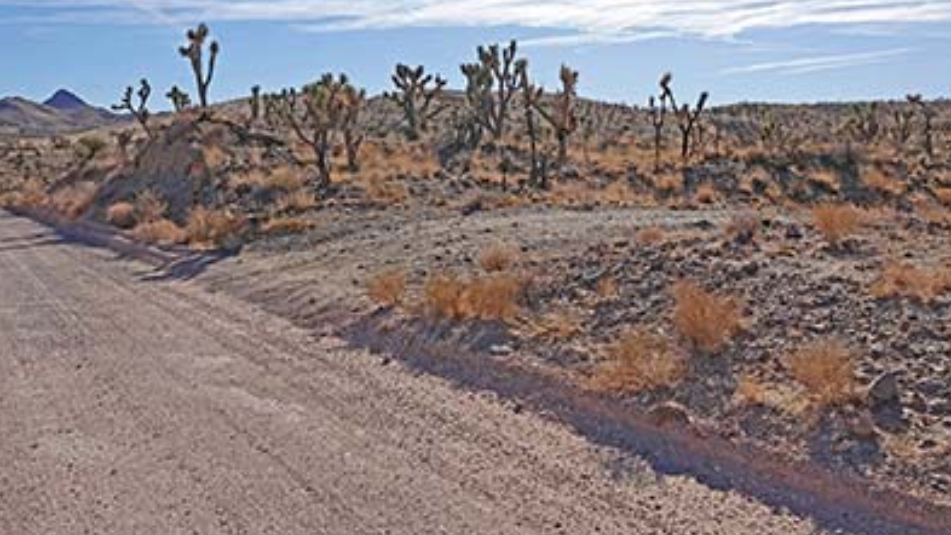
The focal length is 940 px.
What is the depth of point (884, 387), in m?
6.750
